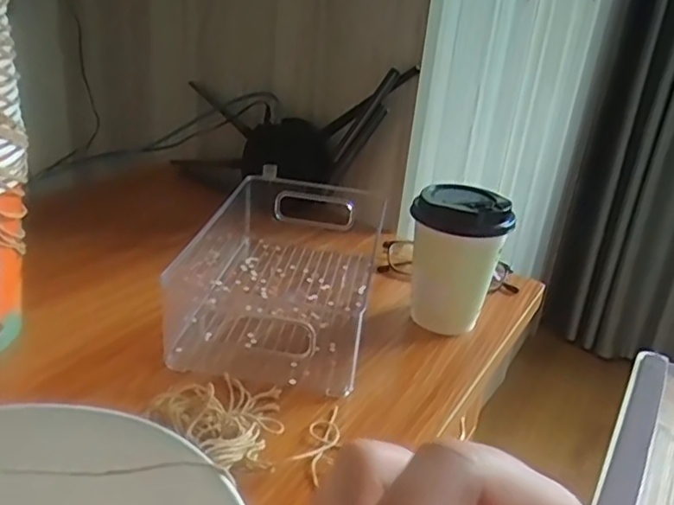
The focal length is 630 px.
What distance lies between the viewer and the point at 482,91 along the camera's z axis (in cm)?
91.5

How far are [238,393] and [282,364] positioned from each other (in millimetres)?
40

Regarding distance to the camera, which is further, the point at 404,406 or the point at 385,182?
the point at 385,182

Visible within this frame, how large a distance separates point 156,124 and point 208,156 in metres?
0.128

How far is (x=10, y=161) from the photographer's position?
1.419 feet

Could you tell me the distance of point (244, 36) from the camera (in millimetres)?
786

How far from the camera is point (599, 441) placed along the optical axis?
139.4 centimetres

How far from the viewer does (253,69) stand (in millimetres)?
798

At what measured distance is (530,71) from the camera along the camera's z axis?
1123mm

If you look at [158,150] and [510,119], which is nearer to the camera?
[158,150]

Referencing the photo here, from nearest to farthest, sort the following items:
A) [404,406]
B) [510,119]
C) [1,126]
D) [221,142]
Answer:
[1,126]
[404,406]
[221,142]
[510,119]

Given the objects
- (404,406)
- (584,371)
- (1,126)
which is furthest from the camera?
(584,371)

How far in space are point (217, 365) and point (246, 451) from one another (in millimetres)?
106

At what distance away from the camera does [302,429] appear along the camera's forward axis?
0.434 meters

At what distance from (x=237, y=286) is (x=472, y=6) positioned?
1.458 ft

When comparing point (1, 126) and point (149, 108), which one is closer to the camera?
point (1, 126)

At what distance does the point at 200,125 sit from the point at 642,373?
90.9 cm

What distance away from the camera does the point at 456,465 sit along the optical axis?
0.500 ft

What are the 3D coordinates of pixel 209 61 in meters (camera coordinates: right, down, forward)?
(-0.166, -0.248, 0.825)

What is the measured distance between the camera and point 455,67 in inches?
31.18

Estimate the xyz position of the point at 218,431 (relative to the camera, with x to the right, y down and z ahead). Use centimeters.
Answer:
(-7.6, 11.4, 40.3)

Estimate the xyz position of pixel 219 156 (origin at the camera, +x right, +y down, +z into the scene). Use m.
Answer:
(-0.153, -0.126, 0.829)

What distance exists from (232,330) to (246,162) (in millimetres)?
319
